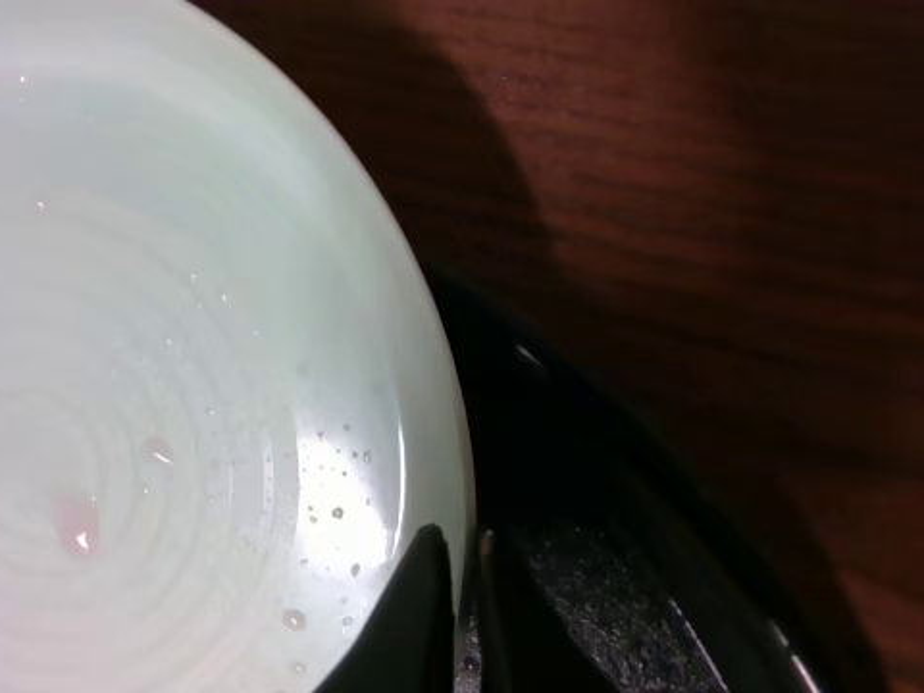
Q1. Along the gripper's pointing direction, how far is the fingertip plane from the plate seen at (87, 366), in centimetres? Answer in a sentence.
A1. To be level with the plate seen at (87, 366), the gripper must still advance 4.5 centimetres.

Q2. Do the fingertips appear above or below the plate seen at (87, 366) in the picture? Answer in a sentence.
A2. The fingertips appear below the plate seen at (87, 366) in the picture.

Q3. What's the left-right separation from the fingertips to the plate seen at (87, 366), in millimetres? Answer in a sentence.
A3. Lining my fingers up with the plate seen at (87, 366) takes a sideways move of 76 millimetres left.

